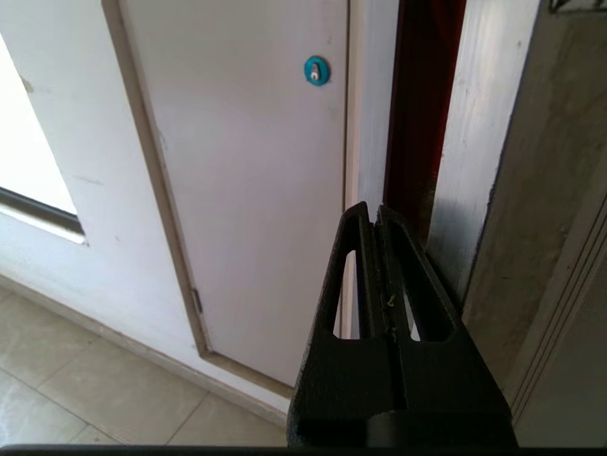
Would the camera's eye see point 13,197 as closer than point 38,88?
No

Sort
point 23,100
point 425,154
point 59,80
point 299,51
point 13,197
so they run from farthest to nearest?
point 13,197 → point 23,100 → point 59,80 → point 299,51 → point 425,154

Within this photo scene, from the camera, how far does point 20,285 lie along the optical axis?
203.2cm

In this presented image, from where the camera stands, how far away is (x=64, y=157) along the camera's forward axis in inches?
49.61

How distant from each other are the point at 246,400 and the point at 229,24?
1.22 m

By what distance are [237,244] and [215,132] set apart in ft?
1.01

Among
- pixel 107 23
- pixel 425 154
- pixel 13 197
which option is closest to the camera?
pixel 425 154

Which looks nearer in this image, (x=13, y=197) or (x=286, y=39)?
(x=286, y=39)

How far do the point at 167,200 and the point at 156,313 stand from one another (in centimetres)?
52.6

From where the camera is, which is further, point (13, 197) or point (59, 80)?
point (13, 197)

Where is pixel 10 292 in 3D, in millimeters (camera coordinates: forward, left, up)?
(2077, 1379, -307)

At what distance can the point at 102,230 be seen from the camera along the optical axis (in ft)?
4.51

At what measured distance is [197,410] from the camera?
1.52 m

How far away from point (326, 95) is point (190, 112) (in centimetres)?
35.2

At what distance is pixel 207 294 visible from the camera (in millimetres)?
1316

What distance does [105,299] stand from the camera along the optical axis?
64.96 inches

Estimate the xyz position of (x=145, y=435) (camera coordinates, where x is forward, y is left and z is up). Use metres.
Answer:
(1.460, 0.535, -0.709)

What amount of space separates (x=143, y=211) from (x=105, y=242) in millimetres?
299

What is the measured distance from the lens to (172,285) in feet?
4.39

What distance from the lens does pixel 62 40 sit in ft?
3.27

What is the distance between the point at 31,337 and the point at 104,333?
329 millimetres

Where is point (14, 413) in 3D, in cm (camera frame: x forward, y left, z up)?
(157.2, 102.9, -66.4)

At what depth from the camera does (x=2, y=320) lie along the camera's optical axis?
1.95 metres
